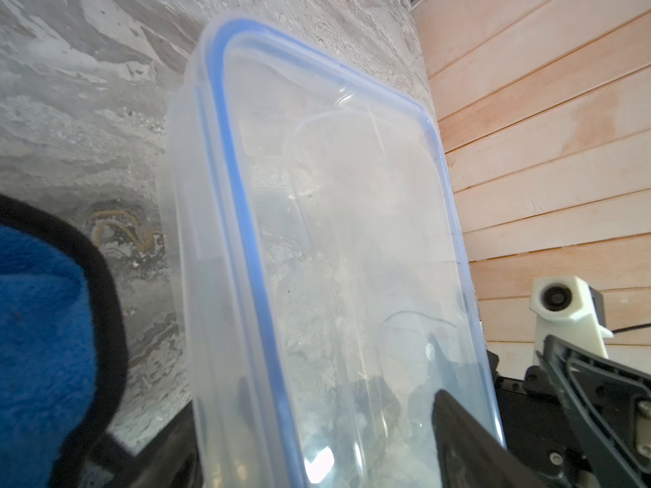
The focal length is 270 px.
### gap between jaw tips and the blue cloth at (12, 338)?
Close to 3.5 inches.

